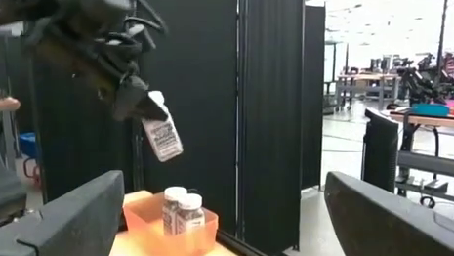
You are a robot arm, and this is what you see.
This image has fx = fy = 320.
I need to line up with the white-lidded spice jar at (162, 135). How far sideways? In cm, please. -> left by 5.9 centimetres
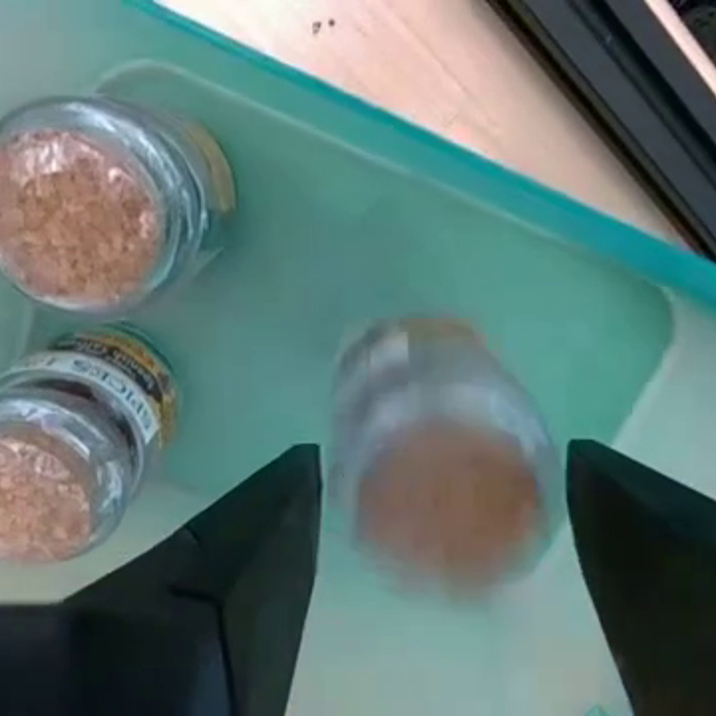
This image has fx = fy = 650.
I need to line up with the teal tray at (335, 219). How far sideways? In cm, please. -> left by 2.2 centimetres
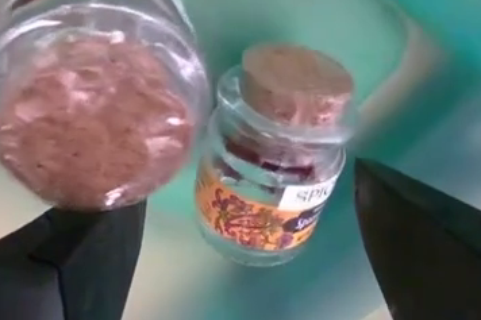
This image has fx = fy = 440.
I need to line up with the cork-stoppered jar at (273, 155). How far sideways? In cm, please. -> right by 0.6 centimetres
